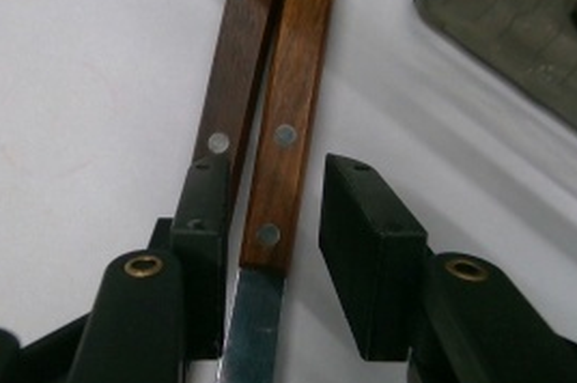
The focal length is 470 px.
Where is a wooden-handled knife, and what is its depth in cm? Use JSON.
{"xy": [291, 93], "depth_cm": 13.2}
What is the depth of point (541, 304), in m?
0.120
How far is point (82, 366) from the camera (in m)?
0.050
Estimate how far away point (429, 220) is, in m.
0.128
